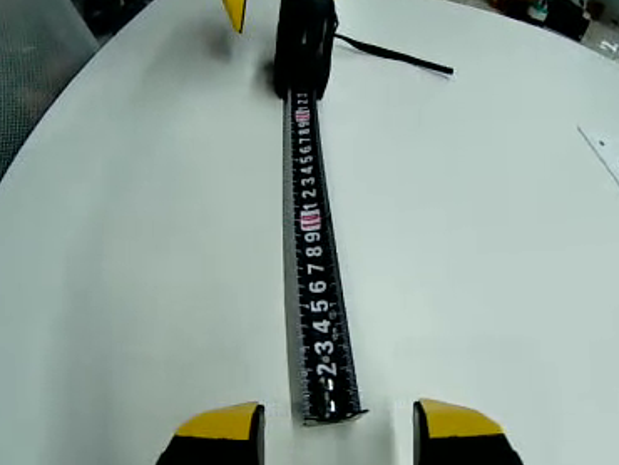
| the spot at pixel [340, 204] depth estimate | 0.210 metres |
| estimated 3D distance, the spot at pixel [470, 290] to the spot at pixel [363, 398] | 0.085 metres |
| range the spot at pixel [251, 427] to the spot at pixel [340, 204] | 0.145 metres |
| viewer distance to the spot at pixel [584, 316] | 0.168 metres |
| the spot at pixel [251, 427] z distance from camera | 0.088 metres |
